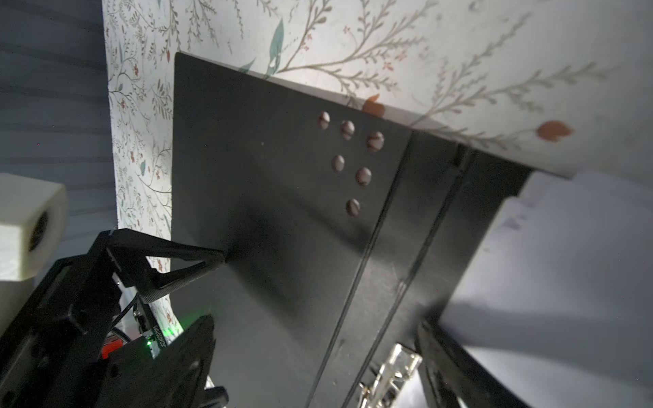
Of the spot at pixel <177, 299> and the spot at pixel <403, 307>, the one with the larger depth is the spot at pixel <177, 299>.
Looking through the camera, the metal clip located at <395, 367> is about 10.5 centimeters away.
Of the spot at pixel <262, 293> and the spot at pixel <176, 44>, the one sitting further away is the spot at pixel <176, 44>.
The spot at pixel <471, 34> is at a depth of 7.7 centimeters.
The spot at pixel <176, 44> and the metal clip located at <395, 367> are 28.3 centimeters apart.
